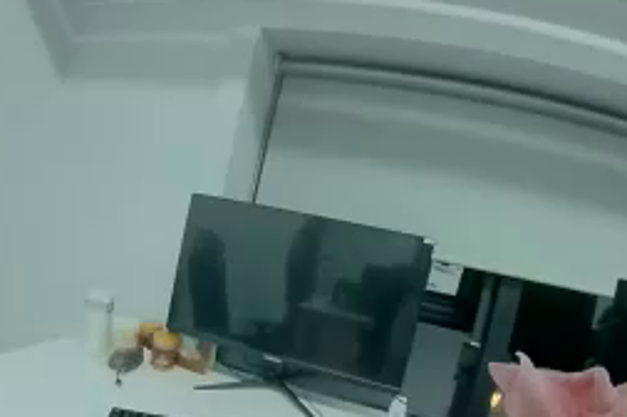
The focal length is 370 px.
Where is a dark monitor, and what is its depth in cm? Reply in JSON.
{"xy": [308, 291], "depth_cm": 86.8}
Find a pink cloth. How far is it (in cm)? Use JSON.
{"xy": [561, 415], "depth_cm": 17.2}
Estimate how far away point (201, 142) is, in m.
1.121
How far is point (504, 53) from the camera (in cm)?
96.8
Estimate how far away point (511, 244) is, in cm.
115.1
